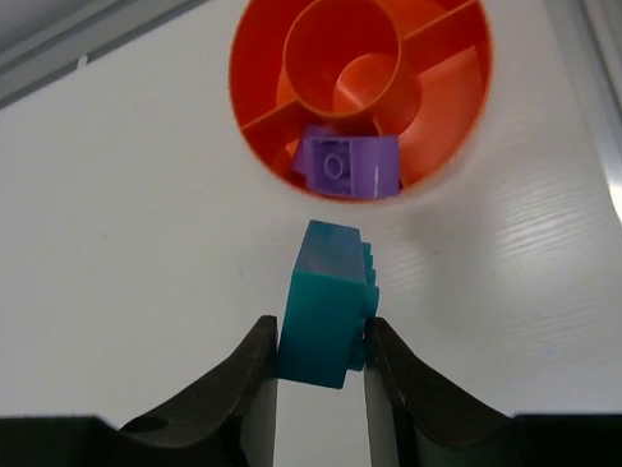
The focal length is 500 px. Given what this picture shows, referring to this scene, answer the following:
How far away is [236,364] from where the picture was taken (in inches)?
4.00

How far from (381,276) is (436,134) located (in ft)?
0.36

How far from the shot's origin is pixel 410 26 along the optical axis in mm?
339

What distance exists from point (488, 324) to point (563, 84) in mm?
170

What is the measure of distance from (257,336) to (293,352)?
1.4 centimetres

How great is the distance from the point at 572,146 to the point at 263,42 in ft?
0.70

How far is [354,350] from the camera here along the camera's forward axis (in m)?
0.13

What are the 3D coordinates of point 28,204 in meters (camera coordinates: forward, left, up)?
(0.468, 0.258, 0.026)

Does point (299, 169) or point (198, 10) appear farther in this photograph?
point (198, 10)

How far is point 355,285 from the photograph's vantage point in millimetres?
127

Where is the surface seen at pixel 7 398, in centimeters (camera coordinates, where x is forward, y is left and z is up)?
(48.2, 29.0, -15.8)

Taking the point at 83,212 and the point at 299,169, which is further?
the point at 83,212

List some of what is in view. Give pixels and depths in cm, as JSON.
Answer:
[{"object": "teal brick", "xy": [325, 303], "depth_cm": 12.8}, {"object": "orange bowl", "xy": [457, 92], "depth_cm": 31.8}]

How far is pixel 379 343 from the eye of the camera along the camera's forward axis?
113 millimetres

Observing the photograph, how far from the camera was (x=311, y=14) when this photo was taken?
263 mm

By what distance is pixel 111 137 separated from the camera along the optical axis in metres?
0.44

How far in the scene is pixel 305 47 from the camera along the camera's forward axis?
0.28 metres

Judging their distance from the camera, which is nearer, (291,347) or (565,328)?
(291,347)
